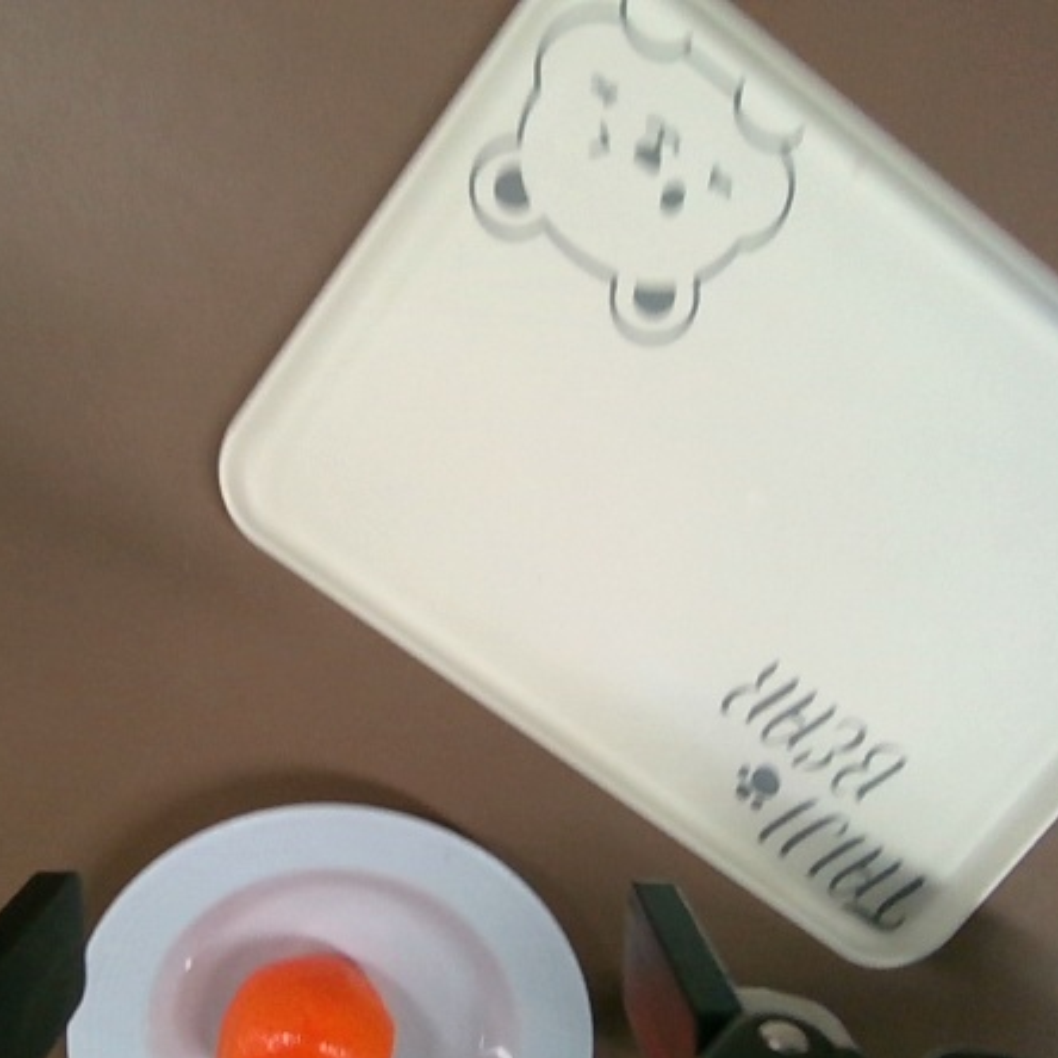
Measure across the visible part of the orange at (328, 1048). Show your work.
Physical span ≈ 7.1 cm
Edge pixels: (218, 1048), (391, 1048)
Span in pixels = 391 - 218 = 173 px
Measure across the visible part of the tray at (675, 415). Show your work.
Physical span ≈ 27.1 cm
Edge pixels: (557, 753), (951, 194)
Span in pixels = sqrt((951 - 557)^2 + (753 - 194)^2) = 684 px
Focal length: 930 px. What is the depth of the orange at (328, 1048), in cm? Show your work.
Depth = focal length * physical span / span in pixels = 930 * 7.1 / 173 = 38.2 cm
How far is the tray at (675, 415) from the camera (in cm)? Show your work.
Depth = focal length * physical span / span in pixels = 930 * 27.1 / 684 = 36.8 cm
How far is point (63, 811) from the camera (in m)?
0.398
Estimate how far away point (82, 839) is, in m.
0.401
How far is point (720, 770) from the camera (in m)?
0.393
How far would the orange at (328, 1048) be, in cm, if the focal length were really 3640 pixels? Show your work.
Depth = focal length * physical span / span in pixels = 3640 * 7.1 / 173 = 149.4 cm
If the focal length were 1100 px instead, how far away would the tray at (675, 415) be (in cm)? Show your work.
Depth = focal length * physical span / span in pixels = 1100 * 27.1 / 684 = 43.6 cm
